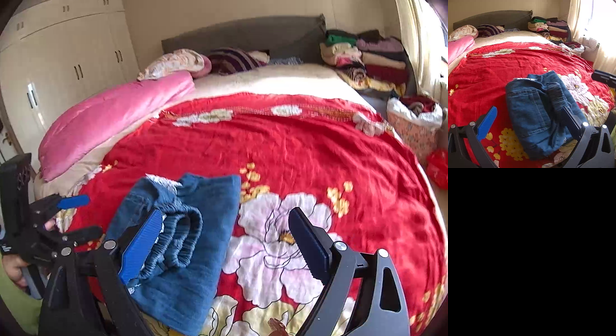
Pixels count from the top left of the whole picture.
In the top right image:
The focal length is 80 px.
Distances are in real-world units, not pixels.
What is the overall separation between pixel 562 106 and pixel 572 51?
4.971ft

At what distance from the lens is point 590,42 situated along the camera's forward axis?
115.2 cm

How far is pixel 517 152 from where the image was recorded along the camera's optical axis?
0.401ft

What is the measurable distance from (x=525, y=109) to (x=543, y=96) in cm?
5.1

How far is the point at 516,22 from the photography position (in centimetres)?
151.4

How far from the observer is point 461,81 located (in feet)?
0.736

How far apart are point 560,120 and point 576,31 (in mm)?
1947

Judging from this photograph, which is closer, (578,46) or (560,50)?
(560,50)

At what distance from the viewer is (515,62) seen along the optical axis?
1.157ft

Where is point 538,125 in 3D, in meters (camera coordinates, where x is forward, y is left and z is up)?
(0.136, -0.014, -0.078)

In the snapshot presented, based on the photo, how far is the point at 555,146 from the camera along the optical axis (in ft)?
0.361

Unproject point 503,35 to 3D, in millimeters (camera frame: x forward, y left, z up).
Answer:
(1039, 446, 776)

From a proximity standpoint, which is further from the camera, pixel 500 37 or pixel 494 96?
pixel 500 37

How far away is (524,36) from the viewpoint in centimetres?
94.8

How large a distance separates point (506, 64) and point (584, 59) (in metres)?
1.692

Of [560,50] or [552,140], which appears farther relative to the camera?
[560,50]

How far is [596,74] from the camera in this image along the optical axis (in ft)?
0.419
